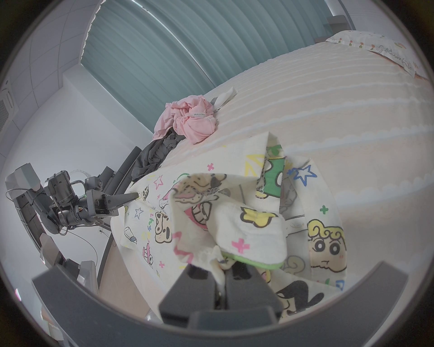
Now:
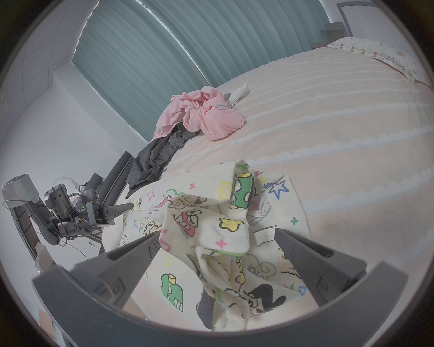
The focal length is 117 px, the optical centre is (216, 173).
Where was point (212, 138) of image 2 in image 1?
[191, 142]
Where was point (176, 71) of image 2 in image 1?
[180, 71]
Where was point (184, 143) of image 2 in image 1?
[176, 143]
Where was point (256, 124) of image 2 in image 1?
[222, 131]
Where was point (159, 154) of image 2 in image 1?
[156, 153]
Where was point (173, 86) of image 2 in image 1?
[179, 84]
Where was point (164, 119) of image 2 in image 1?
[160, 124]
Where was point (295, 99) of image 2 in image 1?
[261, 104]
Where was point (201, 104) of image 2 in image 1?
[187, 112]
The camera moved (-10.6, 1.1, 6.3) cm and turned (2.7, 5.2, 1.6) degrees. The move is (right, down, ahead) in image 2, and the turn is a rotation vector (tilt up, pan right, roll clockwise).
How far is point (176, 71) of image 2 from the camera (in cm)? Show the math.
In image 1: (180, 71)
Lens distortion: too large to triangulate
Estimated depth ~ 111.3 cm
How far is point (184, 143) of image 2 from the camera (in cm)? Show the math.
In image 1: (176, 143)
Lens distortion: small
With the camera's turn undone = (176, 143) rotated by (-2.7, -5.2, -1.6) degrees = (163, 149)
Shift in x = 163 - 184 = -21 px
Pixels from centre = 163 - 216 = -53 px
Depth = (focal length * move right - pixels from centre * move ahead) / shift = (117 * (-10.6) - (-53) * 6.3) / (-21) = (-1240.2 - (-333.9)) / (-21) = -906.3 / (-21) = 43.2 cm
